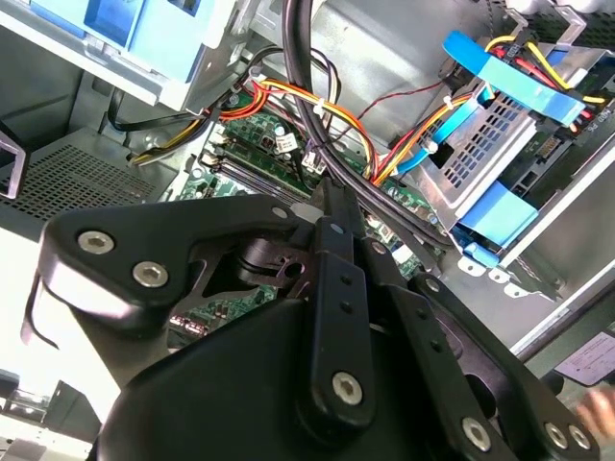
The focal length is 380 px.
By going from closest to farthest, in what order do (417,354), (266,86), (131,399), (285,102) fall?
1. (131,399)
2. (417,354)
3. (266,86)
4. (285,102)

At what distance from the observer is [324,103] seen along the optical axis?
8.74 inches

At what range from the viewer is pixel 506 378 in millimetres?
93

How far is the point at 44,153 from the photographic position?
265 millimetres

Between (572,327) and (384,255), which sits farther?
(572,327)

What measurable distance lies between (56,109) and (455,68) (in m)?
0.301

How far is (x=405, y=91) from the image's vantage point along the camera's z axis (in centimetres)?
31.6

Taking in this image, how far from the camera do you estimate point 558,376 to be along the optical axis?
0.474 metres

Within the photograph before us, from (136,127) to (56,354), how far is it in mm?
281

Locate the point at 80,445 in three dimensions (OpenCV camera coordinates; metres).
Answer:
(-0.160, 0.153, 0.265)

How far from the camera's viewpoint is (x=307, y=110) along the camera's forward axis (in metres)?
0.237

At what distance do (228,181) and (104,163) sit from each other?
0.323 ft

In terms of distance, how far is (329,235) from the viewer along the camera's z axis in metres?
0.116

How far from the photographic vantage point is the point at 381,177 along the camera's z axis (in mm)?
274

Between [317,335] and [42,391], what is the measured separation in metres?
0.280

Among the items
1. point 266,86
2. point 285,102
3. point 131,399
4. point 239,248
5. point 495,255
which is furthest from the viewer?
point 285,102

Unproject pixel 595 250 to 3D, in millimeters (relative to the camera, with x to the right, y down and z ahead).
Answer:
(179, 13, 233)

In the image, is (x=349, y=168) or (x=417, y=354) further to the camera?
(x=349, y=168)

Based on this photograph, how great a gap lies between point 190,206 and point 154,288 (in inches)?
1.24

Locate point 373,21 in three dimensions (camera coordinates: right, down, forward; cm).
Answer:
(5.1, -15.9, 29.0)

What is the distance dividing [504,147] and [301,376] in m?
0.180

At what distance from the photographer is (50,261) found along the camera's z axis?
67 millimetres

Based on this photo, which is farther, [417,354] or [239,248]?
[239,248]
